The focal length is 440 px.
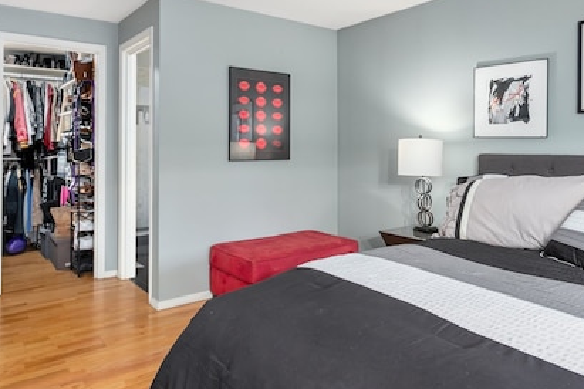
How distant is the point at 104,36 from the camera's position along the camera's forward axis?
4.06 metres

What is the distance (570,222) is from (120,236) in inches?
144

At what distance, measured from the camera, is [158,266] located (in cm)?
347

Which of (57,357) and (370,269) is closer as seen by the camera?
(370,269)

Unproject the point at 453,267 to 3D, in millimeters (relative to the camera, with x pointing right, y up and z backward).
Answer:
(701, -310, -1925)

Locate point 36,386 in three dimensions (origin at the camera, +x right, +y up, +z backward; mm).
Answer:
(-1322, -986, -2460)

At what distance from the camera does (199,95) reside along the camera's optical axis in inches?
139

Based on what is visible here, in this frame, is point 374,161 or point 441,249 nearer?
point 441,249

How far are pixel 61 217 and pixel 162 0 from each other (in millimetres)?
2974

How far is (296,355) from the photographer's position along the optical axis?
131cm

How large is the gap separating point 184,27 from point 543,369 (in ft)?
10.5

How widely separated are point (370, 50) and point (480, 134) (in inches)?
55.1

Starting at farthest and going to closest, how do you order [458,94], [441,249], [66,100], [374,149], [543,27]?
[66,100] → [374,149] → [458,94] → [543,27] → [441,249]

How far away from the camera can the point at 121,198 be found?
164 inches

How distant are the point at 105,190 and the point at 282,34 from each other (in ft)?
7.16

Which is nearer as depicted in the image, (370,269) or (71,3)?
(370,269)

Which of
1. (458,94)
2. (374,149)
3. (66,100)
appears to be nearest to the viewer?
(458,94)

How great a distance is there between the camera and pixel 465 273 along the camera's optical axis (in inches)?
72.5

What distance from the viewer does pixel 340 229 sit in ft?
14.8

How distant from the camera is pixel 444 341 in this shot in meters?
1.24

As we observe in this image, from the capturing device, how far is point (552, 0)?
2.64 m

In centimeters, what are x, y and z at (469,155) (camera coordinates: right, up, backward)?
(132, 29, -321)

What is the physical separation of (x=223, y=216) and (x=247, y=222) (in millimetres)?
247
